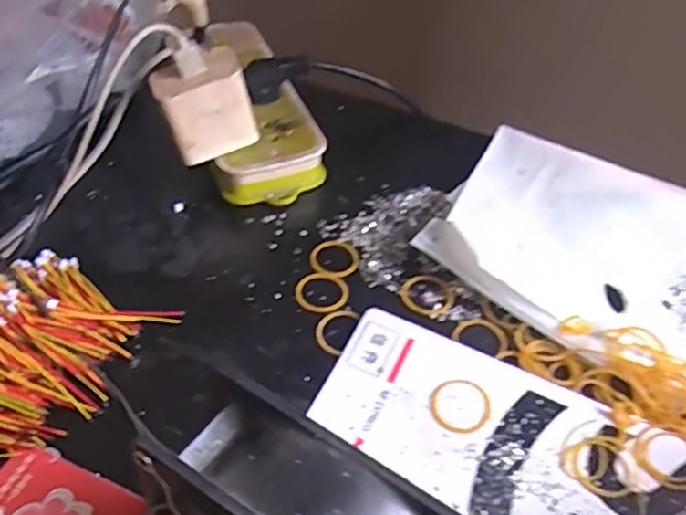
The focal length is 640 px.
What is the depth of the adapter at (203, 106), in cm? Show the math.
Edge pixels: (169, 64), (206, 162)
Actual size ≈ 6.8 cm
Size in pixels = √((206 - 169)² + (162 - 64)²) = 105 px
Distance = focal length · actual size / size in pixels = 640 · 6.8 / 105 = 41.4 cm
